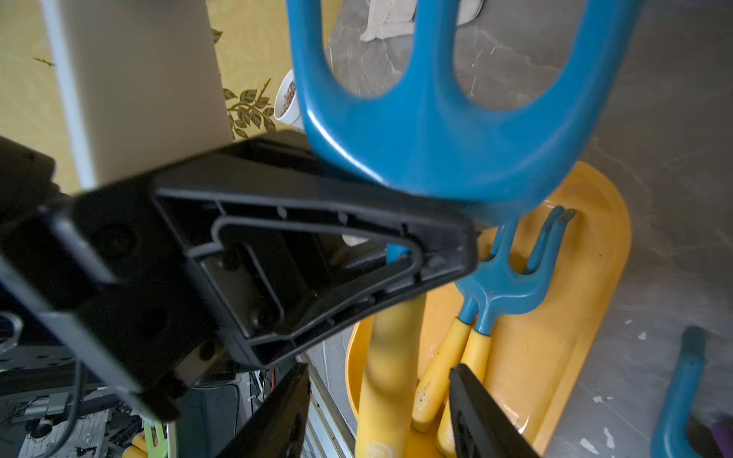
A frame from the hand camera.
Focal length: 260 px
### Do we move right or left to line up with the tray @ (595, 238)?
Right

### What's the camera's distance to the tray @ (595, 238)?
19.3 cm

